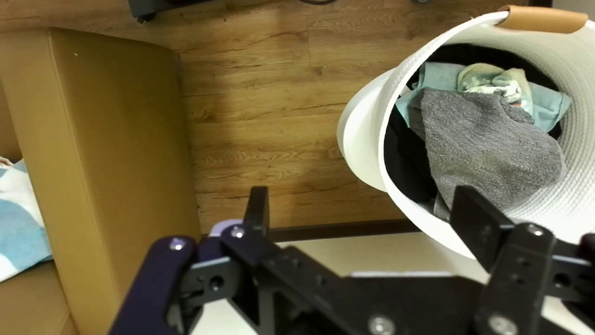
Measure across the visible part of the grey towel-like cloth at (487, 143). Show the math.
True size: about 22.4 cm
Edges: (474, 93), (505, 209)
Size in the image = sqrt((505 - 474)^2 + (209 - 93)^2) = 120 px
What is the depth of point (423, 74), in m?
0.643
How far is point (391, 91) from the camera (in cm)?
55.1
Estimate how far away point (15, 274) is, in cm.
79.8
